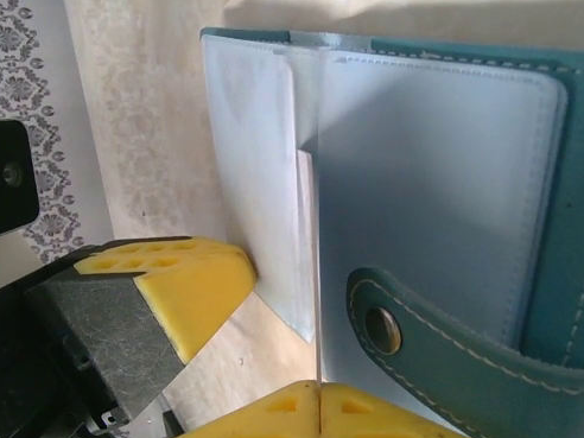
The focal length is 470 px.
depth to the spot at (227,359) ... 11.2 in.
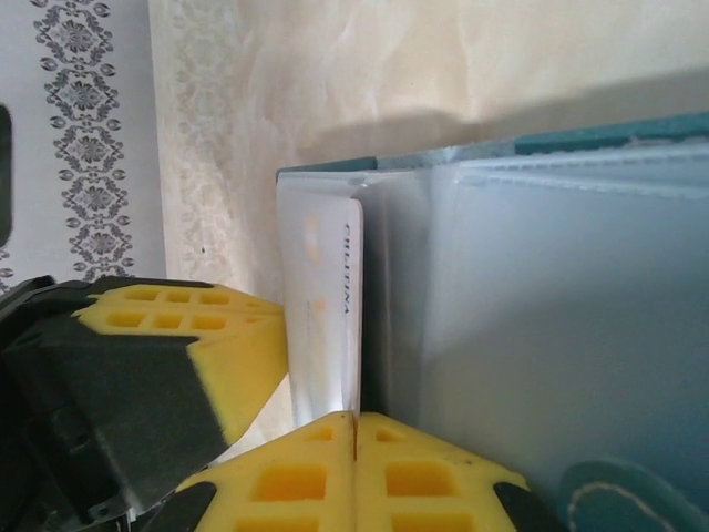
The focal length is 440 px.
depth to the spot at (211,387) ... 4.8 in.
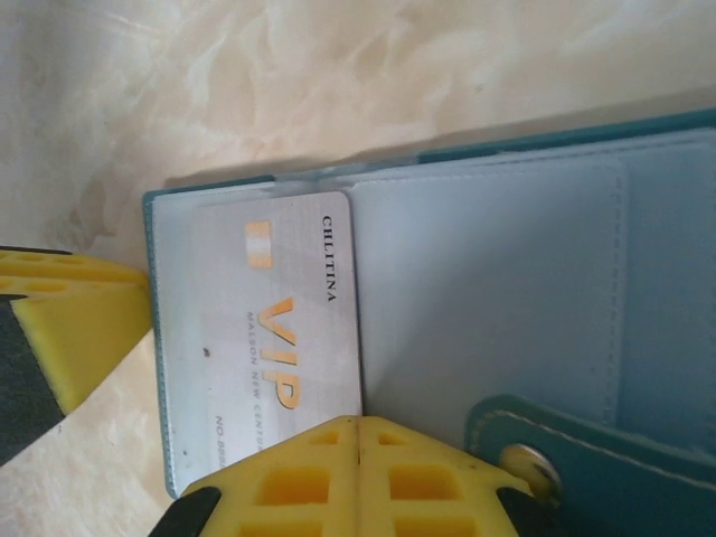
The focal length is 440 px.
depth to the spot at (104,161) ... 6.9 in.
